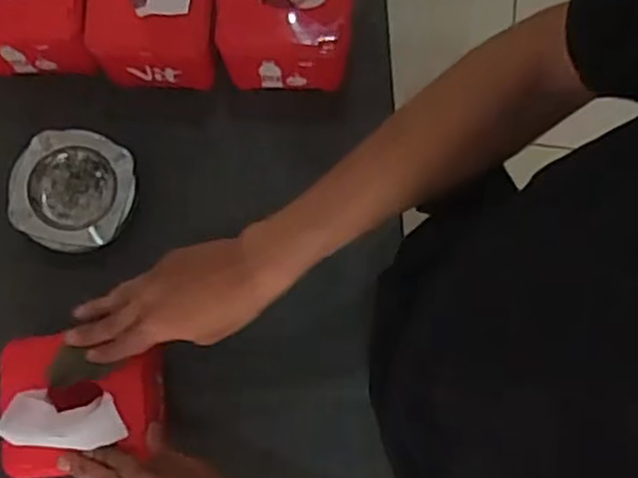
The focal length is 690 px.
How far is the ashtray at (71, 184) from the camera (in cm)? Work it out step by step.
Edge pixels: (7, 191), (136, 191)
True size ≈ 12.8 cm
Apparent size = 136 - 7 = 129 px
Distance = focal length × true size / apparent size = 690 × 12.8 / 129 = 68.5 cm
